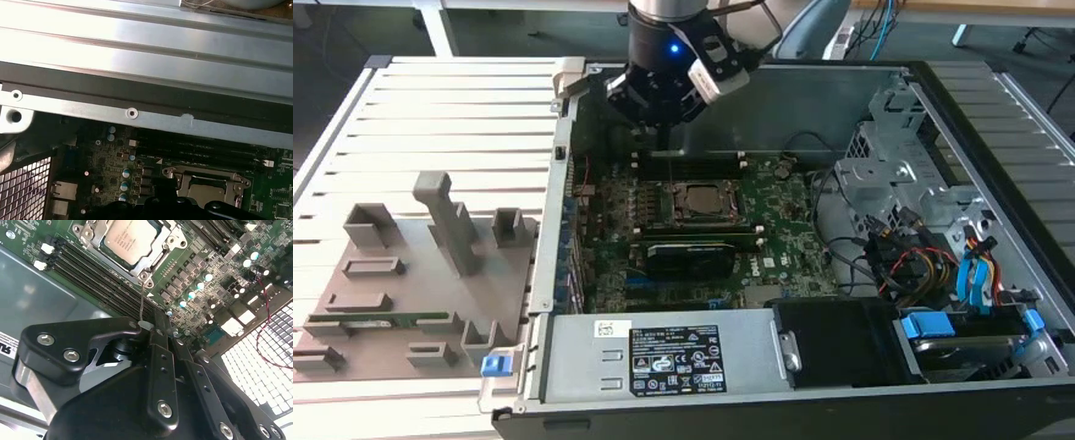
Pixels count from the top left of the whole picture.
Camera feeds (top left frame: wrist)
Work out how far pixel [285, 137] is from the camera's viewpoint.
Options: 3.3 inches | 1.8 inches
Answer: 3.3 inches
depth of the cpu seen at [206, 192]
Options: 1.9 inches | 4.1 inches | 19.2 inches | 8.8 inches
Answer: 8.8 inches
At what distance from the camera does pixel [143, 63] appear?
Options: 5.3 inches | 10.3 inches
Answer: 10.3 inches
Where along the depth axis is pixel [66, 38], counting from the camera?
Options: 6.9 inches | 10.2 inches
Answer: 10.2 inches
